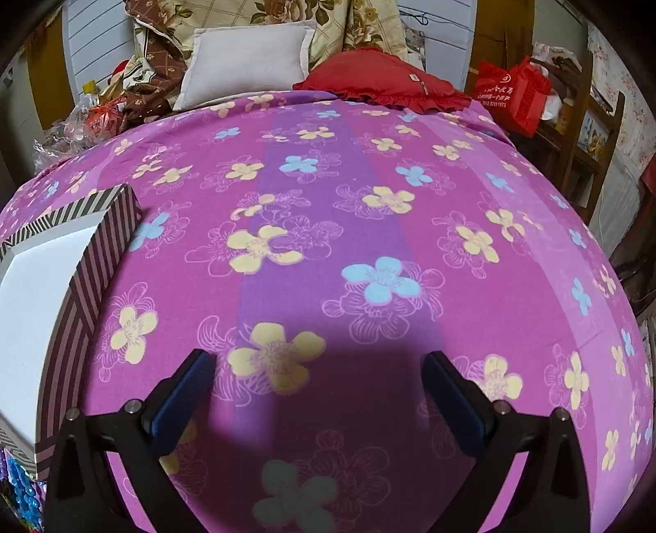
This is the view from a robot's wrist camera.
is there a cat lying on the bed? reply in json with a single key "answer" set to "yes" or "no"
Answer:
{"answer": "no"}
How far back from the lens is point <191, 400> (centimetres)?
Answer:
The distance between the lens and point <191, 400> is 8.4 centimetres.
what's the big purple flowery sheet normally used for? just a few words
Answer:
covering a bed or mattress
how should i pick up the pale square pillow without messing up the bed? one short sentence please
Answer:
grip it gently by an edge and lift it straight up so it doesn't drag the bedding.
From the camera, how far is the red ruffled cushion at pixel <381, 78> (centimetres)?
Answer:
Looking through the camera, the red ruffled cushion at pixel <381, 78> is about 37.6 centimetres away.
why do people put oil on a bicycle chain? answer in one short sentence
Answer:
oil cuts friction and helps stop rust, so the chain runs smoothly and lasts longer.
